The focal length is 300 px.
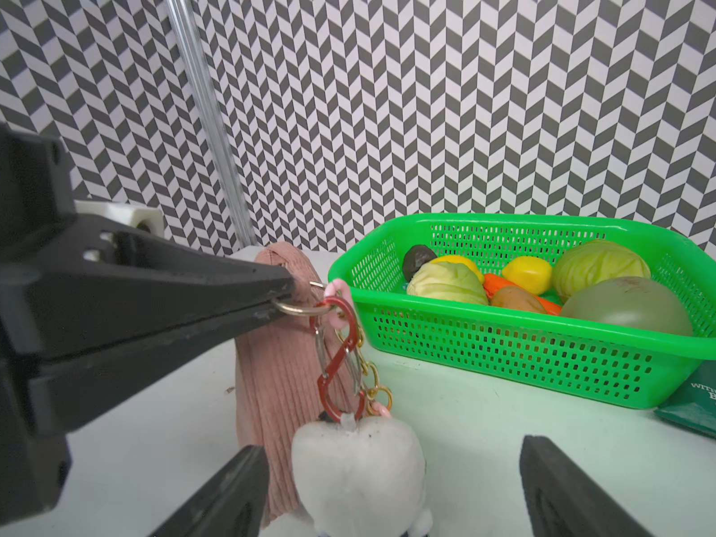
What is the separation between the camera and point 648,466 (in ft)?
0.701

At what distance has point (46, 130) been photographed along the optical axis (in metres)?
0.453

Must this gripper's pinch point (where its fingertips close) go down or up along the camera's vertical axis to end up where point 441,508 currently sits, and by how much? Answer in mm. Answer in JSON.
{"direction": "down", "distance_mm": 108}

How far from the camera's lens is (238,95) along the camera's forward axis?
0.632m

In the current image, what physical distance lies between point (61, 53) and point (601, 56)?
2.513 ft

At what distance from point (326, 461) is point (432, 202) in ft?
1.645

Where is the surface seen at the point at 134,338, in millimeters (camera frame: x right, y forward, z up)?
(-65, 89, -19)

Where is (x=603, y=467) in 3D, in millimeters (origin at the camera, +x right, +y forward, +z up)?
(185, 218, -140)

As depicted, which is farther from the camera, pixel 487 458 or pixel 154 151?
pixel 154 151

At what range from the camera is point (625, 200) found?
1.471ft

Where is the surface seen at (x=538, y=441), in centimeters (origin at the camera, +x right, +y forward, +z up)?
(4.8, 7.8, -4.3)

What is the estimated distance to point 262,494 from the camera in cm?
9.3

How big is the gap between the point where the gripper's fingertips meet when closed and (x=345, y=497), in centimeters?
5.6

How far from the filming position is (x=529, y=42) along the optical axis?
42.4 cm

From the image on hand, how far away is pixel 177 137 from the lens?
61.6 centimetres

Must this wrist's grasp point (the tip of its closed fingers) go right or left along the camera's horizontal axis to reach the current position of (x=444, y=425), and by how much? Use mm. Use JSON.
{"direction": "right", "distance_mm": 71}

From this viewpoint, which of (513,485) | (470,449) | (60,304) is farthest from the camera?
(470,449)

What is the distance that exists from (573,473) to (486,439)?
8.45 inches

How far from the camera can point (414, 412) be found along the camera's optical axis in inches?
11.03

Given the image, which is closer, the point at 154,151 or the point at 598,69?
the point at 598,69

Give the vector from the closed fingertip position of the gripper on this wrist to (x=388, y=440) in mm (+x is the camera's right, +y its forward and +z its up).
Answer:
(7, 41, -19)

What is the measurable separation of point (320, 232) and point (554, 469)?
2.133 ft

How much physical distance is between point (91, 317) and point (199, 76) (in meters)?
0.705

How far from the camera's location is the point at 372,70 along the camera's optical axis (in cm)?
51.4

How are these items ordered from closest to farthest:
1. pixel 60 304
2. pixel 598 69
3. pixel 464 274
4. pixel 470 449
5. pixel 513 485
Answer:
pixel 60 304
pixel 513 485
pixel 470 449
pixel 464 274
pixel 598 69

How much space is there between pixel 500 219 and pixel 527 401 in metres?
0.245
